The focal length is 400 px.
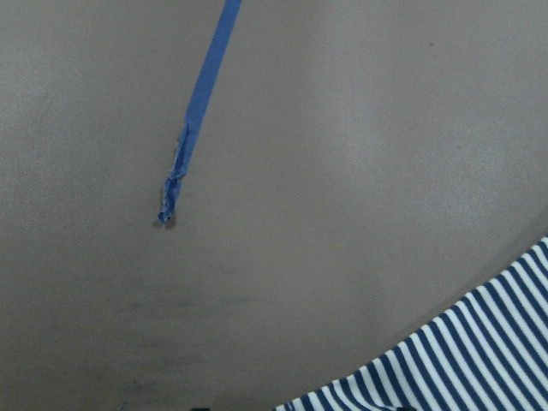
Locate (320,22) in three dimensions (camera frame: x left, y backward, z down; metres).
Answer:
(-0.028, -0.240, -0.112)

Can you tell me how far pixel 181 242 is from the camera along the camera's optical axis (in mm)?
180

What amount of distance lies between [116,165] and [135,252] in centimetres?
4.7

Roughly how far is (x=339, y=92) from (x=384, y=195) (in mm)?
66

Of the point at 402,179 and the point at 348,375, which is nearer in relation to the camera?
the point at 348,375

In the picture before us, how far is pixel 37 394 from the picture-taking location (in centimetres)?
15.3

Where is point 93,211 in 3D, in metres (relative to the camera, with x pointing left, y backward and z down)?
(0.084, -0.186, 0.001)

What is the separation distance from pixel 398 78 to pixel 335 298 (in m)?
0.130

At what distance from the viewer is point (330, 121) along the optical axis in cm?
20.9

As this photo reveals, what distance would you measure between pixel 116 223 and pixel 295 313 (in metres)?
0.091

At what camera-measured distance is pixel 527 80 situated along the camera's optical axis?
0.733 feet

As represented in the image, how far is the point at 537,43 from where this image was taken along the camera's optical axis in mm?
236

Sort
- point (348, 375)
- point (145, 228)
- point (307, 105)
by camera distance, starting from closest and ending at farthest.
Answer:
point (348, 375), point (145, 228), point (307, 105)

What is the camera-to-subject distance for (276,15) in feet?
0.794

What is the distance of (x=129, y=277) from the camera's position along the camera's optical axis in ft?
0.567

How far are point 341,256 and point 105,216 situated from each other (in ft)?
0.360

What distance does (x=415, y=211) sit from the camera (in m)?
0.188

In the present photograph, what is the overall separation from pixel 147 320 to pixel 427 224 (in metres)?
0.131

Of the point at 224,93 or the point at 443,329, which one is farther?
the point at 224,93

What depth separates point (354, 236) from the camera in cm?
18.2

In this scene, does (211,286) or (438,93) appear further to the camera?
(438,93)

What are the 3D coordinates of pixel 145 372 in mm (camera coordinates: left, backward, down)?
(51, -157, 65)

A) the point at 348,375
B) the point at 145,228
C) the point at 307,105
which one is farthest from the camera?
the point at 307,105
